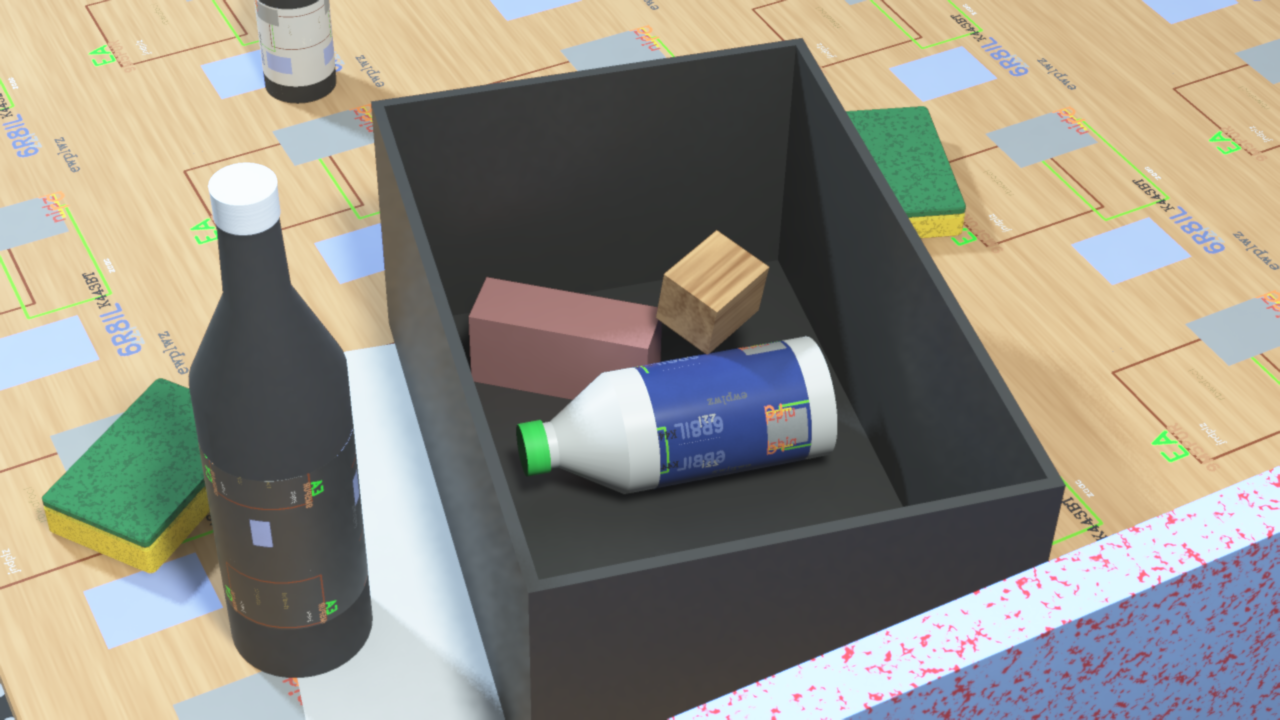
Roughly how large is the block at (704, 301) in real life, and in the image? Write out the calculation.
Physical size ≈ 6.0 cm
Edge pixels: (680, 334), (742, 249)
Apparent size = sqrt((742 - 680)^2 + (334 - 249)^2) = 105 px
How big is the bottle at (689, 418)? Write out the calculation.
Physical size ≈ 18.0 cm
Edge pixels: (518, 451), (833, 392)
Apparent size = sqrt((833 - 518)^2 + (451 - 392)^2) = 320 px
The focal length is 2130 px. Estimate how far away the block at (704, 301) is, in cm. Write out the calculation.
Depth = focal length * physical size / apparent size = 2130 * 6.0 / 105 = 121.7 cm
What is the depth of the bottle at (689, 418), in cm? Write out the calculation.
Depth = focal length * physical size / apparent size = 2130 * 18.0 / 320 = 119.8 cm
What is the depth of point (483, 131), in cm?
124.2
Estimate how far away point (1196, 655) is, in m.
0.62
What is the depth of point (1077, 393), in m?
1.30
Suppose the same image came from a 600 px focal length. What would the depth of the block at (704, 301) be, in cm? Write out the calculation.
Depth = focal length * physical size / apparent size = 600 * 6.0 / 105 = 34.3 cm
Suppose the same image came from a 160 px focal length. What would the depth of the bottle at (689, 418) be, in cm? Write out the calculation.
Depth = focal length * physical size / apparent size = 160 * 18.0 / 320 = 9.0 cm
